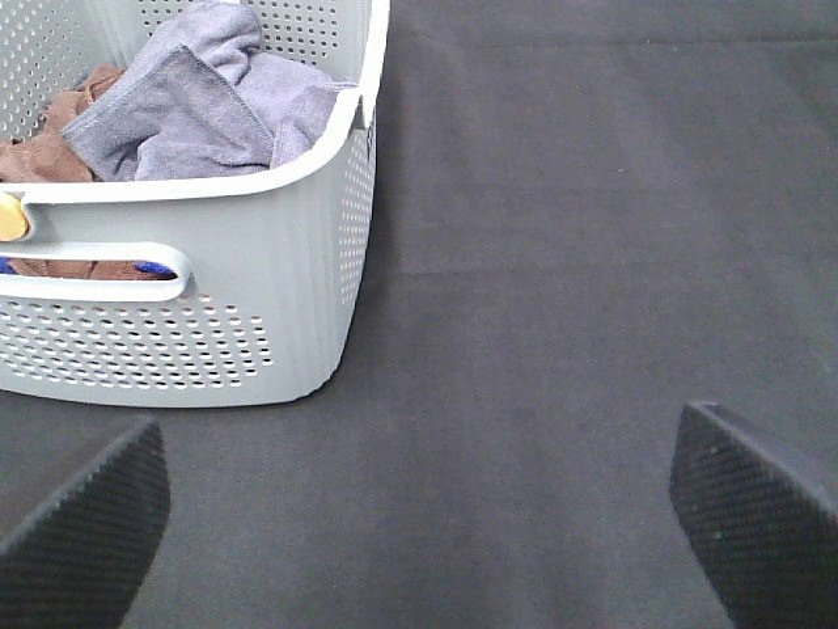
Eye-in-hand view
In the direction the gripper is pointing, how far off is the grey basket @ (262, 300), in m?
0.188m

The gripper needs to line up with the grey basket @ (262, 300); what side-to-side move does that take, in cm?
Left by 7.1cm

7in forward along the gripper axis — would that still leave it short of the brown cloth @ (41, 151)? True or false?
True

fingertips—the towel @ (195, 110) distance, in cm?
37.8cm

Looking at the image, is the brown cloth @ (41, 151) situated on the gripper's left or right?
Left

